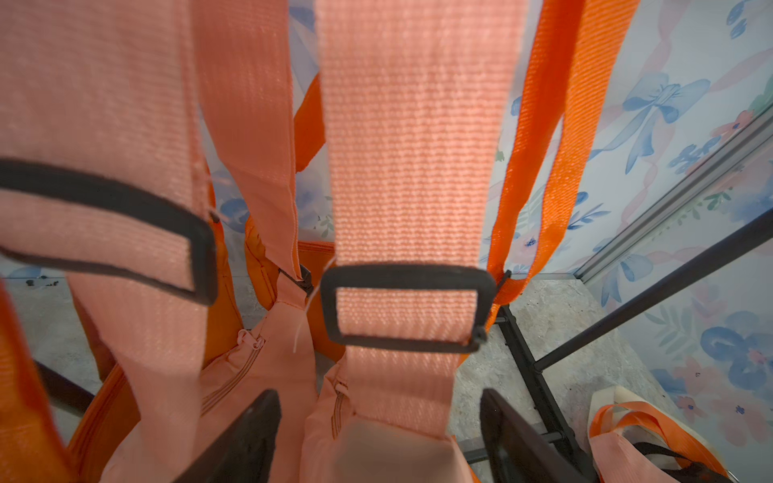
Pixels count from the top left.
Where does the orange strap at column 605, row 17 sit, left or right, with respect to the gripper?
Right
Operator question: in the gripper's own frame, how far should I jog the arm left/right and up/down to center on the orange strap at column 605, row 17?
2.6in to the right and 4.3in up
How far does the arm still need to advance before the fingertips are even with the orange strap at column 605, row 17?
1.4in
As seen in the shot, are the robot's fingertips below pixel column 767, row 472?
No
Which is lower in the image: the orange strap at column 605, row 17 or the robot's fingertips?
The robot's fingertips
